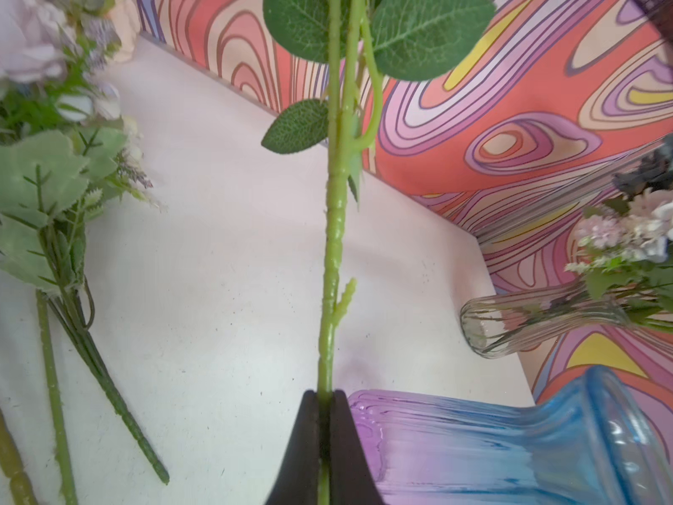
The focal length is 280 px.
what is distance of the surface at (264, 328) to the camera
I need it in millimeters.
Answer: Close to 283 mm.
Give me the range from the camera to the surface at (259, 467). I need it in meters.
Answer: It's roughly 0.233 m from the lens.
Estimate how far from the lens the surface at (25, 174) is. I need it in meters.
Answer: I'd estimate 0.138 m.
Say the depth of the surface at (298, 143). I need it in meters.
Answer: Roughly 0.101 m.
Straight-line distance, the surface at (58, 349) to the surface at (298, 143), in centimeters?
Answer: 21.3 cm or so.
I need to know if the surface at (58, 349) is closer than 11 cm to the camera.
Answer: No
